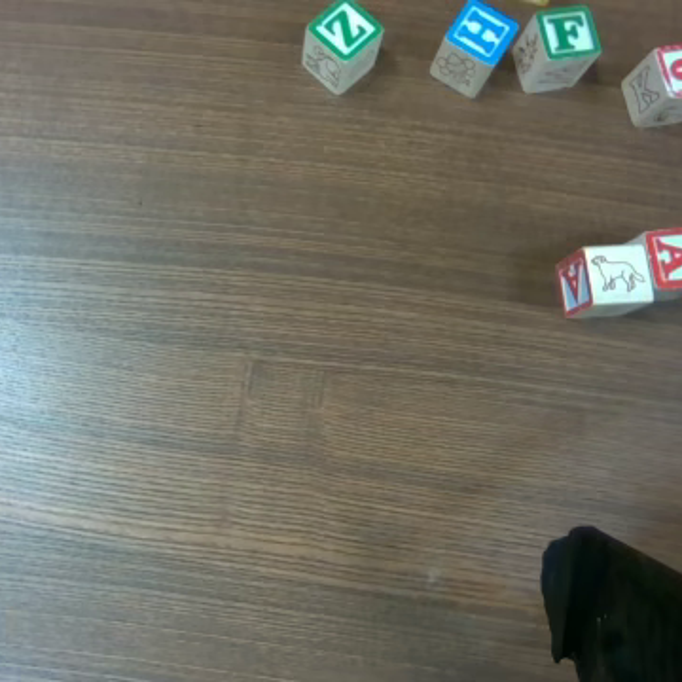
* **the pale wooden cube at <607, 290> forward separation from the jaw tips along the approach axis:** 7.9 inches
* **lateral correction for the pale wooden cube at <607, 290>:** right
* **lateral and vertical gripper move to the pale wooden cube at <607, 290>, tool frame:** 6.3 inches to the right and 1.3 inches down
